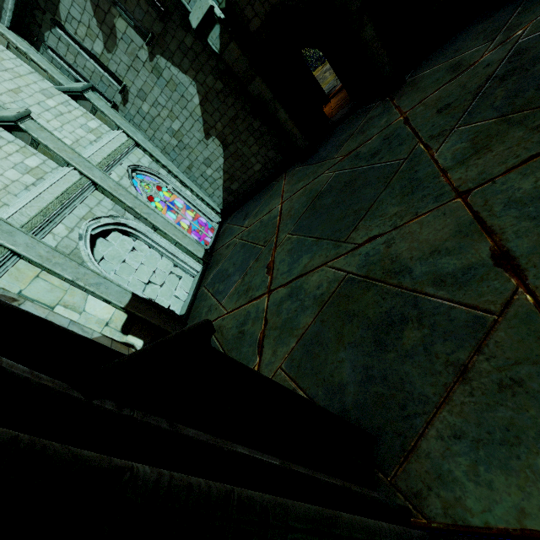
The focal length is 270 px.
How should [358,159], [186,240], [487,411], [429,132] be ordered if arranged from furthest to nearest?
[186,240] → [358,159] → [429,132] → [487,411]

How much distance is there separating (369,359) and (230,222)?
9.76 metres

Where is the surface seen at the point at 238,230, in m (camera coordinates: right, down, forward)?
(-1.29, -1.60, 10.98)

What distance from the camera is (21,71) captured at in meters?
9.17

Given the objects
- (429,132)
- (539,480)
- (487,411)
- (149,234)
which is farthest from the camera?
(149,234)

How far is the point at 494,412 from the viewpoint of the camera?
8.62 feet

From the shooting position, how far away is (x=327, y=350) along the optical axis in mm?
4434

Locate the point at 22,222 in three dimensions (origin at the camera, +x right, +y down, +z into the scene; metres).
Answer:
(-6.31, -1.22, 6.88)

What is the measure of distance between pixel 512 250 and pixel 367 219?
8.63 ft

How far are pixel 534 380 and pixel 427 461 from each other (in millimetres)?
1302

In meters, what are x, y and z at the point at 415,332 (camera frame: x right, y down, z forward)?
(1.94, 0.84, 3.61)

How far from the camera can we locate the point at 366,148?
7.47 meters

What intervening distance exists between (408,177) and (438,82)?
11.5 feet

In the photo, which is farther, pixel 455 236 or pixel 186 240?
pixel 186 240

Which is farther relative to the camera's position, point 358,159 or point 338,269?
point 358,159

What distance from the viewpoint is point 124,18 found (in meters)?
8.73

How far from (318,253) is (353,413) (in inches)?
137

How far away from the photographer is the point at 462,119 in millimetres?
5410

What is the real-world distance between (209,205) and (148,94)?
474 cm

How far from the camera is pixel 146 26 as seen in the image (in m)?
8.82

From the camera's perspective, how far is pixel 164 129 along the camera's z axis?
11.0 metres

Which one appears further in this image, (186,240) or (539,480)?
(186,240)

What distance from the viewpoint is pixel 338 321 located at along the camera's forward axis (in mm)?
4633
